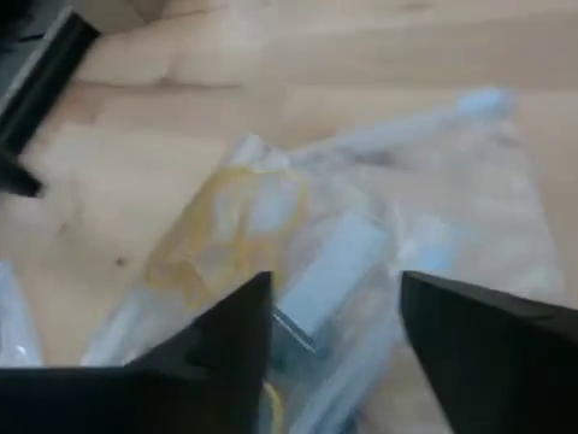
the camera and the point at (253, 119) more than 54 cm apart?

no

Going by depth from the camera, is the point at (423, 107) the nearer one relative to the point at (319, 412)?

no

How far do you reckon the point at (419, 229) is from the point at (423, 107)? Reply in plain English.

That's roughly 6.2 cm.

What's the camera depth reading for the point at (419, 229)? Reply in plain English.

Approximately 15.8 cm.

With the point at (306, 359) as zero, what's the depth of the point at (96, 97)? Reply in plain English.

23.4 cm behind.

Looking at this photo, what's the depth of the point at (195, 308)? Reply in plain English.

The camera is 20.3 cm from the point at (195, 308).

